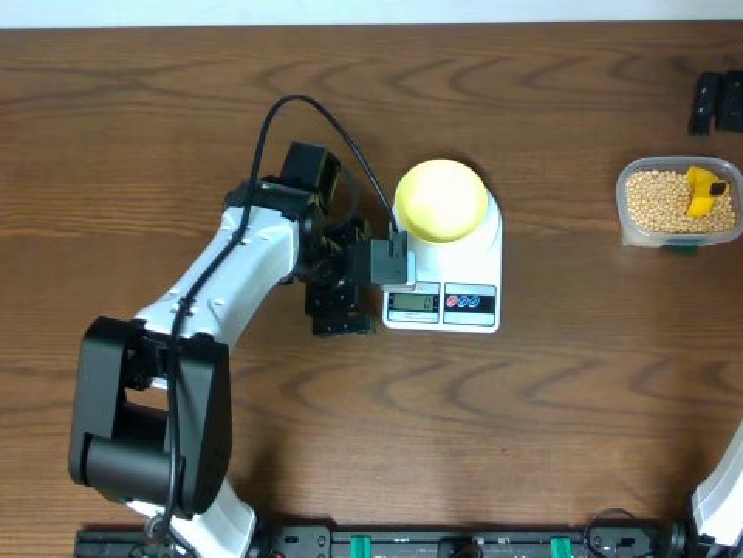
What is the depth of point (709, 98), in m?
0.761
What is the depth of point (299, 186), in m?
0.706
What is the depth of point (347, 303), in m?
0.778
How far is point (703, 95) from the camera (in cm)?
76.1
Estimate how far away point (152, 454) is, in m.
0.468
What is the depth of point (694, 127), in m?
0.766
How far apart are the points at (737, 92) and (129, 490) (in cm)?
68.5
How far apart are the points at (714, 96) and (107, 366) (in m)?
0.659
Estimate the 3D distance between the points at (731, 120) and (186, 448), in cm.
62.3
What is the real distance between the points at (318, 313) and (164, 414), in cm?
31.3
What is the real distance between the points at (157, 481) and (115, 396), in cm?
6.3
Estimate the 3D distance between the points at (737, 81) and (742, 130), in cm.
5.3
